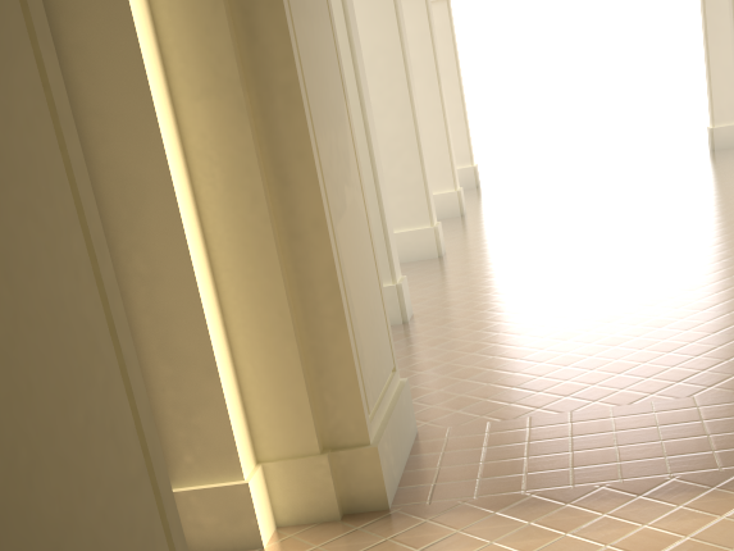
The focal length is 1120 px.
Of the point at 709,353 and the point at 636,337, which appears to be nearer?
the point at 709,353

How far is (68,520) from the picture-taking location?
299 centimetres

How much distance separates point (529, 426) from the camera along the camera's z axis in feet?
26.2

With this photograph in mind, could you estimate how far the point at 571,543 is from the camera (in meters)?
5.89

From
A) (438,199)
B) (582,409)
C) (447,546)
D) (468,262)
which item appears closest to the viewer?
(447,546)

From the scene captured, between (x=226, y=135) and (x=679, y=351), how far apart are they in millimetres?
4449

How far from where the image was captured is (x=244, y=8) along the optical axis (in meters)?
6.49

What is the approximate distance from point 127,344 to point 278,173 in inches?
124

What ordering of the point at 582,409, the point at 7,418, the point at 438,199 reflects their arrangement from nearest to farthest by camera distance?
the point at 7,418
the point at 582,409
the point at 438,199

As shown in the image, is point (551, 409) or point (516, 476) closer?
point (516, 476)

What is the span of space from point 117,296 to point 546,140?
28.4 metres

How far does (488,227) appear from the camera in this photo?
58.0ft

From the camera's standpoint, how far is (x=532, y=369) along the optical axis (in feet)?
30.9

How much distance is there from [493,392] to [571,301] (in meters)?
2.98

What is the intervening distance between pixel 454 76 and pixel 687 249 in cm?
1045

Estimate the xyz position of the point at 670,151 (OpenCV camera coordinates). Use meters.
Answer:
(6.21, -2.50, 23.35)

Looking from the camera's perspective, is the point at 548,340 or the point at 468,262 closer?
the point at 548,340

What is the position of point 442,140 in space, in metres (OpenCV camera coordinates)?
(1.28, -2.21, 19.32)

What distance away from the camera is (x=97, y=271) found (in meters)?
3.50

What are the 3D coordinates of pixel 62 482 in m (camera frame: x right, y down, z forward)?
(-0.81, 0.55, 3.00)

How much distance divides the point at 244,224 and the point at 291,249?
1.00 feet

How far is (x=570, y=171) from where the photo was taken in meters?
23.1

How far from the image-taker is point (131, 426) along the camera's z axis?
3500 millimetres
